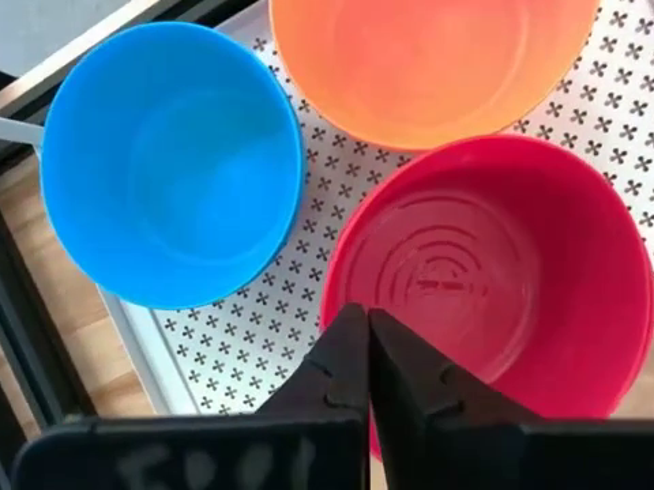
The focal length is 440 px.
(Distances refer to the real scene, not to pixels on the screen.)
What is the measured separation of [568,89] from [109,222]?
0.227 m

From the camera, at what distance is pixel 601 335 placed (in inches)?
6.51

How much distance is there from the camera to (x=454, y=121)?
206 millimetres

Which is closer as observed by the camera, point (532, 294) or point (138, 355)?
point (532, 294)

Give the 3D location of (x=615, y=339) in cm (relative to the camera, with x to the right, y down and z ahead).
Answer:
(10.6, 3.5, 15.9)

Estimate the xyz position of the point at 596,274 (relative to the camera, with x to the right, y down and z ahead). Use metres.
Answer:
(0.104, 0.011, 0.168)

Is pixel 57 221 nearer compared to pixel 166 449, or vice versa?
pixel 166 449

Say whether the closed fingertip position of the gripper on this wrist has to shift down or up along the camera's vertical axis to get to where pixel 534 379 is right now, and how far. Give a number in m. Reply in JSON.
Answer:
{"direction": "down", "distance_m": 0.037}

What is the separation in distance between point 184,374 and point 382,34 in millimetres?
206

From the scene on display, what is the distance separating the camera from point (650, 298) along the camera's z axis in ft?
0.486

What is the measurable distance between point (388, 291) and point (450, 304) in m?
0.029

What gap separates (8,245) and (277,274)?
164 mm

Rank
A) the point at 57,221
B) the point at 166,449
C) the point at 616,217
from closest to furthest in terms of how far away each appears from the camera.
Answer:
1. the point at 166,449
2. the point at 616,217
3. the point at 57,221

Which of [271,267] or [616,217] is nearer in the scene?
[616,217]

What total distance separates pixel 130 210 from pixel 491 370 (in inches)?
7.75

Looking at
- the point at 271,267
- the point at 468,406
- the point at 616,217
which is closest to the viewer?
the point at 468,406

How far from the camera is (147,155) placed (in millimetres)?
232

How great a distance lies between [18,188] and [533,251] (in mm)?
284

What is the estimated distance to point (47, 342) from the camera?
25.4 centimetres

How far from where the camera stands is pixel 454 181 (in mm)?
192

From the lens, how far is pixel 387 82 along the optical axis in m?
0.209

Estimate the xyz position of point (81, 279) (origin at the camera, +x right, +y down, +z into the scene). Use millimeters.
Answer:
(-143, 20, 257)

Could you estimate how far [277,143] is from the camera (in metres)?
0.223

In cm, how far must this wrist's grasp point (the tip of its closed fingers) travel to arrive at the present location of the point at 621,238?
10.5

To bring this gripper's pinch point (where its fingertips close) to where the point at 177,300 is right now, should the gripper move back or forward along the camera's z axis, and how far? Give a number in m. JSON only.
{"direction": "forward", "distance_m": 0.084}

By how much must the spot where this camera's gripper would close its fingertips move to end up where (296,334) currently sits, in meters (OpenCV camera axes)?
(-0.027, 0.027, 0.124)

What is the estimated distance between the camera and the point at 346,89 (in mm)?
208
